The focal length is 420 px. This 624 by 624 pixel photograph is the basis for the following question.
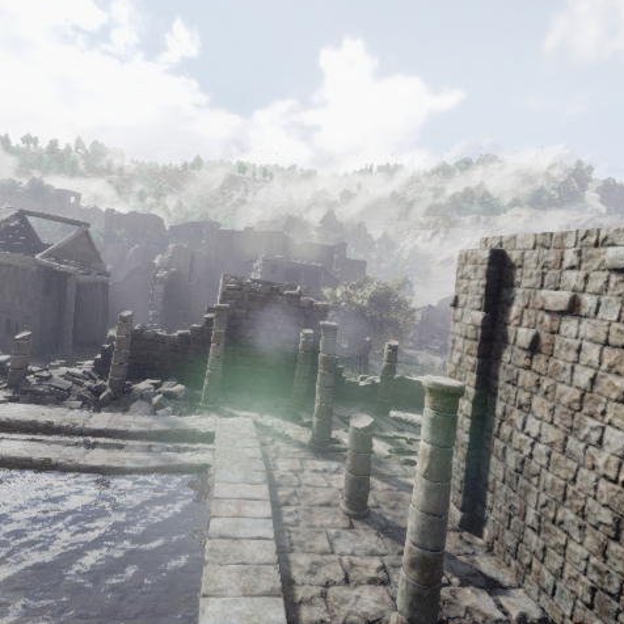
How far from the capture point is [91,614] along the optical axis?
21.8 feet

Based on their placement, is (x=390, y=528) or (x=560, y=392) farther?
(x=390, y=528)

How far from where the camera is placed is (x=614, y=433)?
23.1ft

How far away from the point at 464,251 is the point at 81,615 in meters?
10.4

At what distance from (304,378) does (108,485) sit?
26.7ft

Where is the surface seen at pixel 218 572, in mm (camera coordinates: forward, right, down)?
(7104, -1547, 4210)

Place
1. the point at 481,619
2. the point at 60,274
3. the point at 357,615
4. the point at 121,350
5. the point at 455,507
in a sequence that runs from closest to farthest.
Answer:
the point at 357,615 → the point at 481,619 → the point at 455,507 → the point at 121,350 → the point at 60,274

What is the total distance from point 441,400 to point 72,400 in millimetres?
13226

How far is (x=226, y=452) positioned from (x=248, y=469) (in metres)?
1.14

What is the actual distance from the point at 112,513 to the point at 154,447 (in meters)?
3.69

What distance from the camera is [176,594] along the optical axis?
7292 mm

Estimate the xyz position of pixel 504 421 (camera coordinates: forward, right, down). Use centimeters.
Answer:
(947, 412, 233)

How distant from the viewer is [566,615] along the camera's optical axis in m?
7.66

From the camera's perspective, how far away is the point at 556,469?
26.4 feet

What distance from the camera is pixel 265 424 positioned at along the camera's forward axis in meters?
15.2

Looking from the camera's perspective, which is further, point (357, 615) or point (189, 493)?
point (189, 493)

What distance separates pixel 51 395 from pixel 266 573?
11.1 m

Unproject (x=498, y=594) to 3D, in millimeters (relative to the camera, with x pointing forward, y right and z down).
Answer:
(8321, 3412, 5172)

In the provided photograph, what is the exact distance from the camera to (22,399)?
13986 mm

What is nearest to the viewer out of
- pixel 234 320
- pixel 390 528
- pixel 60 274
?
pixel 390 528

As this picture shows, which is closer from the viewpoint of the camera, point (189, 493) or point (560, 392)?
point (560, 392)

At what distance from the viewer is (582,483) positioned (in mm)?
7528

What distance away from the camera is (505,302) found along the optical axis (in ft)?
31.8
